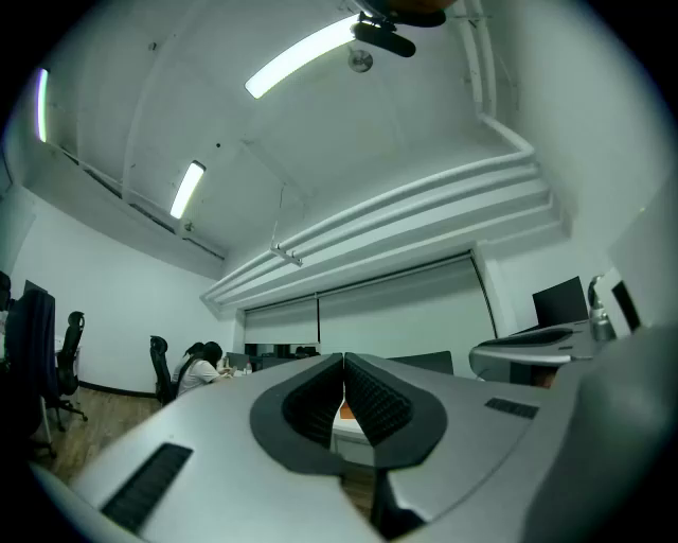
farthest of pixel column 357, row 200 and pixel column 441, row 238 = Pixel column 357, row 200.
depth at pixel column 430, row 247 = 135cm.
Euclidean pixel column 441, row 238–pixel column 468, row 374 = 124cm.
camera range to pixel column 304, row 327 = 205cm.
